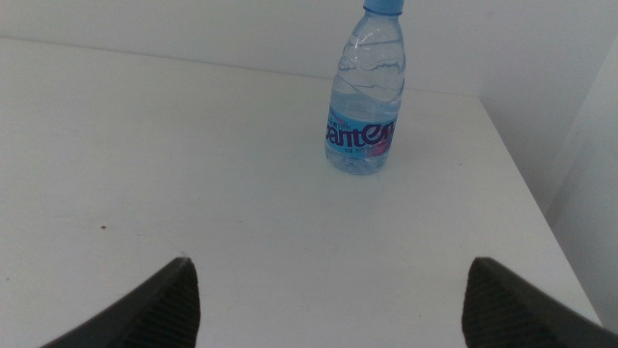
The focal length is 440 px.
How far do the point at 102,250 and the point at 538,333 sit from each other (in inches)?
11.67

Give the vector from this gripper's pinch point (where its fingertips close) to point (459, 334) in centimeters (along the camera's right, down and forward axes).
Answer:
(9.5, 7.2, 16.8)

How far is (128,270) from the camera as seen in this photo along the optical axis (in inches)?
11.84

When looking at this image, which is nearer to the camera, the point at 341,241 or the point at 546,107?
the point at 341,241

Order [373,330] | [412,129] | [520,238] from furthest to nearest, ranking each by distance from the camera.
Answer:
[412,129]
[520,238]
[373,330]

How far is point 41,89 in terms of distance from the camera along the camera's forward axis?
50.2 cm

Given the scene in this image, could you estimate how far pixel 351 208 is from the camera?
0.386 meters

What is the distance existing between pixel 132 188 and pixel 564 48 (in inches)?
22.61

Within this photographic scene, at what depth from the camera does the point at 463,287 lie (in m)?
0.322

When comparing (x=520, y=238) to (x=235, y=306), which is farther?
(x=520, y=238)

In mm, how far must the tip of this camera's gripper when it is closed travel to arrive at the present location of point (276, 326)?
171

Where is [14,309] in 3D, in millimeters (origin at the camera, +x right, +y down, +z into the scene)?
(-175, 81, 266)

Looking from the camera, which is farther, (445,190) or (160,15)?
(160,15)

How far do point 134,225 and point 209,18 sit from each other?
35.7 cm

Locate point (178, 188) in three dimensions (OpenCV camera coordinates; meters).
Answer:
(-0.109, 0.010, 0.382)

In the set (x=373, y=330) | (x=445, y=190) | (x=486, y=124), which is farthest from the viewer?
(x=486, y=124)

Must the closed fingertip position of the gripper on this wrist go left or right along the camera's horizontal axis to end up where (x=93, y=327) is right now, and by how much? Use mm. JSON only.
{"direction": "left", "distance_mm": 46}

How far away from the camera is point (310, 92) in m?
0.583

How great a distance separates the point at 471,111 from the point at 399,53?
255 mm

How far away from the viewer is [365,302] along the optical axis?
0.986 feet

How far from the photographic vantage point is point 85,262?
30.2 centimetres

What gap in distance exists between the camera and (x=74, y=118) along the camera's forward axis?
0.459m

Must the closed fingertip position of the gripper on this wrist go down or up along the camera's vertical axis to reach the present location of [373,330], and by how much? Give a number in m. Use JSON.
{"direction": "down", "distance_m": 0.067}

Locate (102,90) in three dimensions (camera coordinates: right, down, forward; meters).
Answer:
(-0.236, -0.101, 0.517)

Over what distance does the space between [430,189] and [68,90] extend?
419mm

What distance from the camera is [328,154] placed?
1.424ft

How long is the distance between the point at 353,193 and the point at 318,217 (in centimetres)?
5.2
